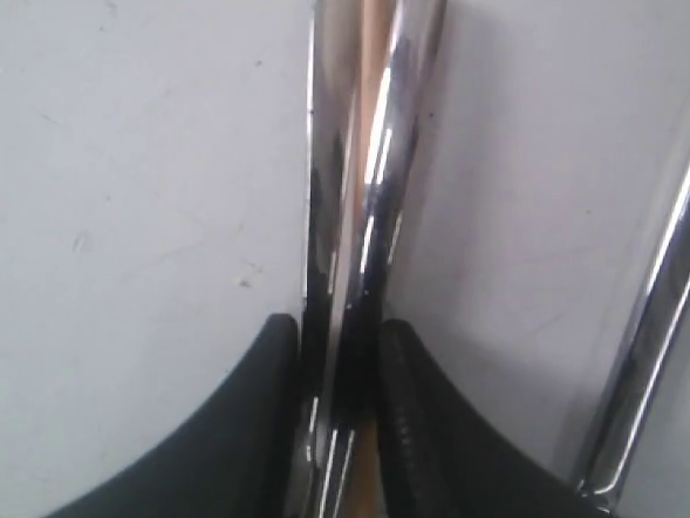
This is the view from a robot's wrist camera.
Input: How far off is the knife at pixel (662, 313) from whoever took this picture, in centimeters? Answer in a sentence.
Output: The knife at pixel (662, 313) has a depth from the camera of 12.2 cm.
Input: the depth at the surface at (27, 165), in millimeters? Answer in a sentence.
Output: From the lens, the surface at (27, 165) is about 119 mm away.
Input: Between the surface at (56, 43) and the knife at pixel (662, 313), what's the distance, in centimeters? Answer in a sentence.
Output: From the surface at (56, 43) to the knife at pixel (662, 313) it is 13.6 cm.
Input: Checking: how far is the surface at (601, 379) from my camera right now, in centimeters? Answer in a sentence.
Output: The z-distance from the camera to the surface at (601, 379) is 12.5 cm.
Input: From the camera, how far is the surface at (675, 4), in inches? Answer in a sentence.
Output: Looking through the camera, the surface at (675, 4) is about 4.7 in away.
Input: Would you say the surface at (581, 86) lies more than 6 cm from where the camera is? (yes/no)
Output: yes
